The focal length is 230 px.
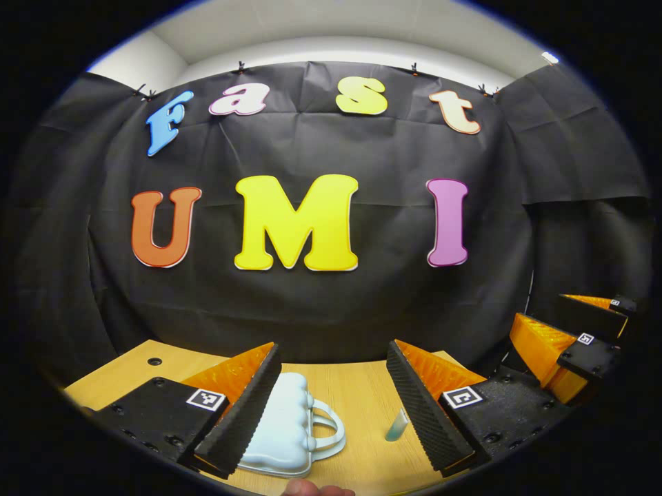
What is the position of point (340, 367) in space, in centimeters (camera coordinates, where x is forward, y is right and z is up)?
(57.5, 2.5, -40.9)

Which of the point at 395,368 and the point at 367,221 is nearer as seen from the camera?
the point at 395,368

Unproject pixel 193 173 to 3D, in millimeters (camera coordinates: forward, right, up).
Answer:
(549, -426, 263)

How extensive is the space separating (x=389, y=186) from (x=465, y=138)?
435mm

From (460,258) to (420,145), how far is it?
17.22 inches

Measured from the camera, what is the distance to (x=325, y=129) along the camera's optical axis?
581 mm

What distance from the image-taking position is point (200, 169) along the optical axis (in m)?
0.55

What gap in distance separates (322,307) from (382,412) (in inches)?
14.06

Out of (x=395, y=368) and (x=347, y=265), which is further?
(x=347, y=265)

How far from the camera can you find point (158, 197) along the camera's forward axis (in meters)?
0.54

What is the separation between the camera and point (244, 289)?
56.7 cm

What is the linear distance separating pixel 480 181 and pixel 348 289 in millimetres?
634

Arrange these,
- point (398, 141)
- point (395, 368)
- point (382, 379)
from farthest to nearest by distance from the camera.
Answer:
point (398, 141)
point (382, 379)
point (395, 368)

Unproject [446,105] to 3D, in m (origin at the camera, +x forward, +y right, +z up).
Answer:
(0.619, 0.458, 0.663)

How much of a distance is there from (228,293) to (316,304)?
25.3 cm

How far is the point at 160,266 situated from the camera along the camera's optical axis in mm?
540

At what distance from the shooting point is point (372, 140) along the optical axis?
59.4 cm

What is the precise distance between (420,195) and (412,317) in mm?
421

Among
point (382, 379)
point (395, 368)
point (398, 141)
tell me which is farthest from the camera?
point (398, 141)

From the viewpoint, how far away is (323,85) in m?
0.58

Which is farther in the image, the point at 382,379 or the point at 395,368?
the point at 382,379

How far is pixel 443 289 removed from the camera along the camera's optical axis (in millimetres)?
615

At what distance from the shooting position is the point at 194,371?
463 millimetres
